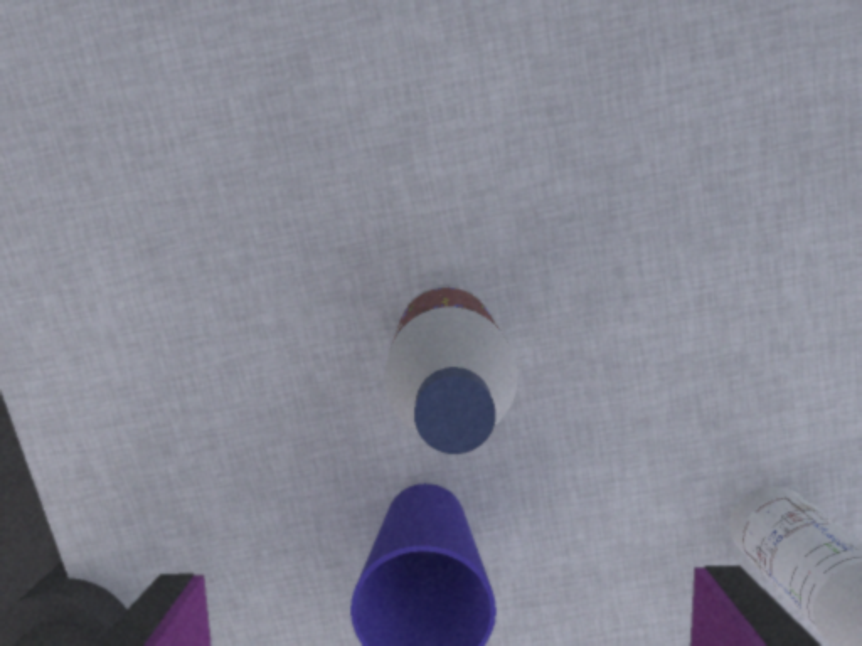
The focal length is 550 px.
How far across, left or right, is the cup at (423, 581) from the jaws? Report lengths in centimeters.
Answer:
left 1.2 cm
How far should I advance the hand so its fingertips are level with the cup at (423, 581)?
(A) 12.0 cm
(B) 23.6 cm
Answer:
B
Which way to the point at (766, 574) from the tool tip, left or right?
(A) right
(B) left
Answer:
A
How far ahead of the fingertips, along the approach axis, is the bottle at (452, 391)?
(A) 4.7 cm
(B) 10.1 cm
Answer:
B
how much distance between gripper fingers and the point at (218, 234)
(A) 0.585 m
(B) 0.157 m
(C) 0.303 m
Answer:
C
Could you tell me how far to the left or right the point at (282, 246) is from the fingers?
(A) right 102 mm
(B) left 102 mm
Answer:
B
